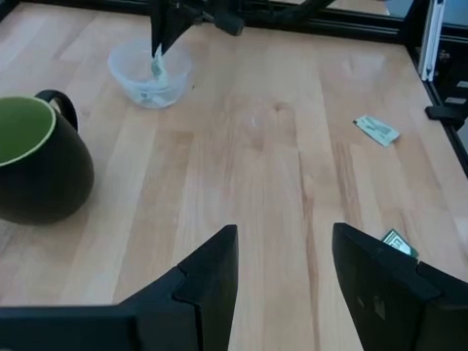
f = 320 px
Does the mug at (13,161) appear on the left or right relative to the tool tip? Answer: Left
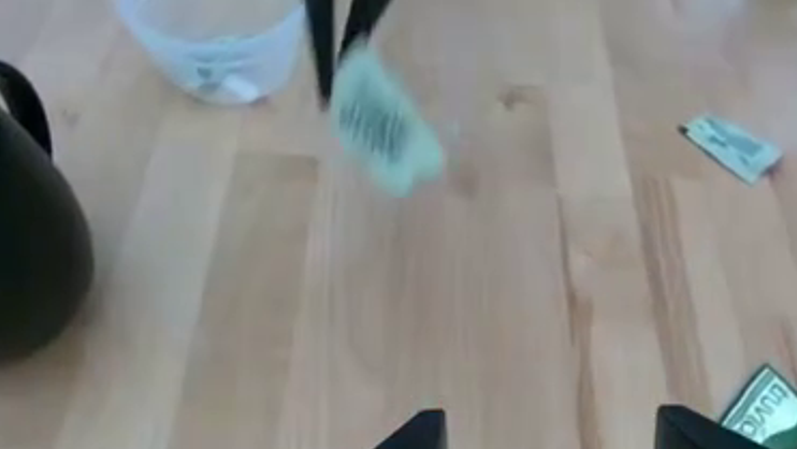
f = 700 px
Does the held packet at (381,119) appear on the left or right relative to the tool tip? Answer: Left
